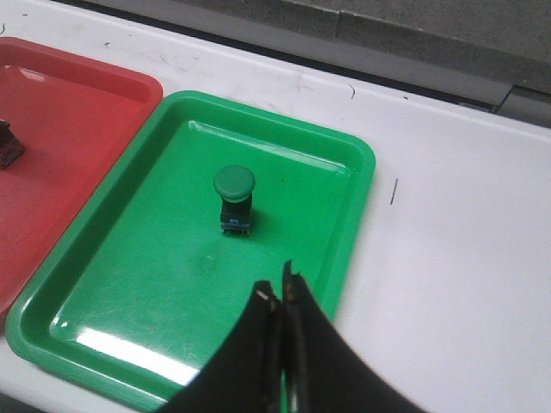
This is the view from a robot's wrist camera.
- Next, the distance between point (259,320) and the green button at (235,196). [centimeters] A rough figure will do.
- 29 centimeters or so.
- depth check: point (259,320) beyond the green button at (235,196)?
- no
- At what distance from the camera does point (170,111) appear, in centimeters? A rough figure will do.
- Approximately 50 centimeters.
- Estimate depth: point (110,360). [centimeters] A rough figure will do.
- Approximately 36 centimeters.
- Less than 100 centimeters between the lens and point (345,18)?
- yes
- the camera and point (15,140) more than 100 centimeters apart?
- no
